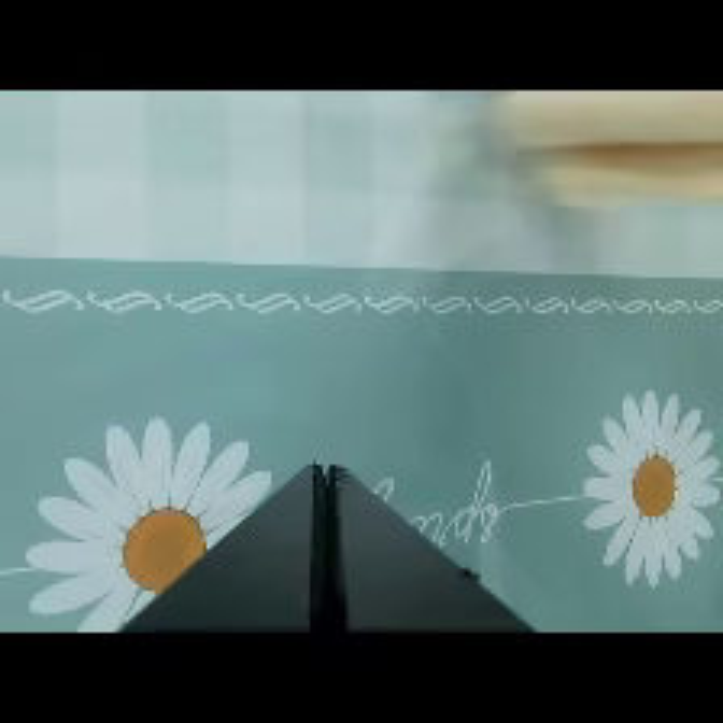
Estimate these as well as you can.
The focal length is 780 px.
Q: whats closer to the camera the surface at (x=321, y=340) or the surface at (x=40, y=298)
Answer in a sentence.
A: The surface at (x=40, y=298) sits closer.
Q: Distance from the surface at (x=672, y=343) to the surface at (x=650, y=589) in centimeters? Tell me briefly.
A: Approximately 15.6 cm.
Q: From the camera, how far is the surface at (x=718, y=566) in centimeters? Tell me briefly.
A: Roughly 51.1 cm from the viewpoint.
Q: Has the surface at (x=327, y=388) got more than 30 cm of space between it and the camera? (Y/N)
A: Y.
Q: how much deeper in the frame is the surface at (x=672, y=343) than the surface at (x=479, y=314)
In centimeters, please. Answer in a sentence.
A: The surface at (x=672, y=343) is 6.6 cm farther back.
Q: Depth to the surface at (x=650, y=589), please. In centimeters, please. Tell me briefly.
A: 48.3 cm.
